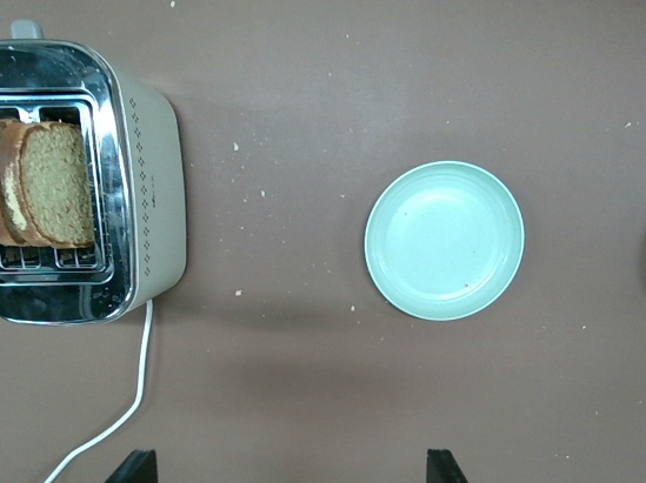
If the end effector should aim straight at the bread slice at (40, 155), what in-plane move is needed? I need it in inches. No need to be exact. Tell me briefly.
Move the gripper 9 inches left and 6 inches up.
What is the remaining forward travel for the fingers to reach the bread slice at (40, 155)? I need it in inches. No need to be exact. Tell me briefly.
About 8 inches along the axis.
